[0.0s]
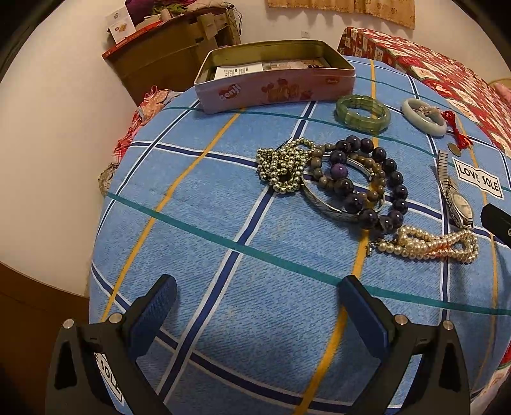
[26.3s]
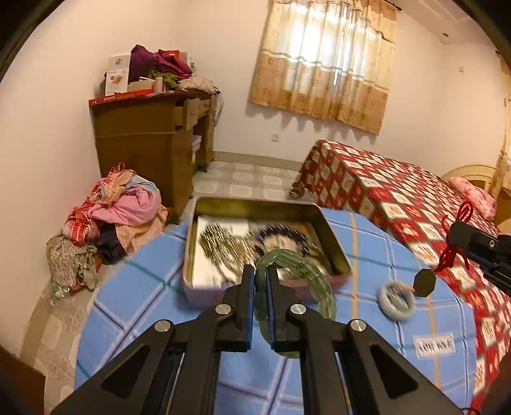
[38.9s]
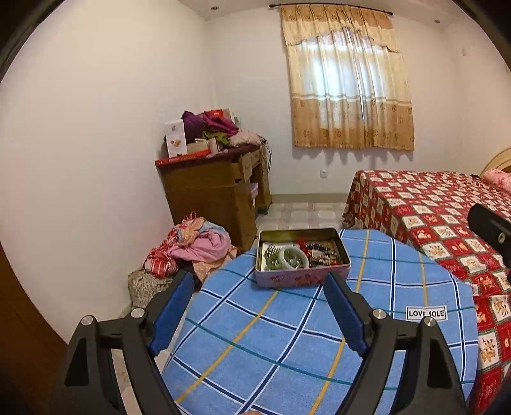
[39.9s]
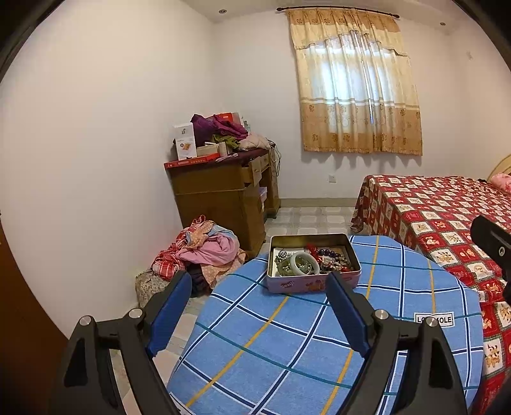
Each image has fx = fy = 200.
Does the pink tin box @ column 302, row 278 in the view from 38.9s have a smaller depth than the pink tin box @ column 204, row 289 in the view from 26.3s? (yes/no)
No

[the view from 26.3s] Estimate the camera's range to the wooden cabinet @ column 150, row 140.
34.5 inches

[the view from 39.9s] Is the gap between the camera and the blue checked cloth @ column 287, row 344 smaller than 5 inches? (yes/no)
No

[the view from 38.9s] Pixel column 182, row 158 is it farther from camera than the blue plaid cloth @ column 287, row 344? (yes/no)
Yes

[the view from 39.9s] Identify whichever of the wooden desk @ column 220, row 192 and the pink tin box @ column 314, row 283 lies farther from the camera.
The wooden desk

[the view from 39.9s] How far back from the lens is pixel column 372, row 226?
44.8 inches

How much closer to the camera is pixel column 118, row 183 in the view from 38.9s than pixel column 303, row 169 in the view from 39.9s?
50.8 inches

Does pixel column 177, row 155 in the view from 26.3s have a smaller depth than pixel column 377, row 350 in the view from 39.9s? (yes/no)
No

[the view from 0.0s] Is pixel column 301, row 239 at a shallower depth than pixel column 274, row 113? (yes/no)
Yes

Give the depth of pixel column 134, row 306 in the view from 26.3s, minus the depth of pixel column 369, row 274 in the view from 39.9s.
-8.4 inches

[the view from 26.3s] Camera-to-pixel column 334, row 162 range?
36.6 inches

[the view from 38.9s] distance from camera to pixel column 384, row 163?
75.9 inches

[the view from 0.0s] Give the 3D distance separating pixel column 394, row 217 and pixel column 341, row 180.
1.8 inches

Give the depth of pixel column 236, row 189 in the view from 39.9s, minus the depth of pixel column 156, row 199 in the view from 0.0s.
43.4 inches

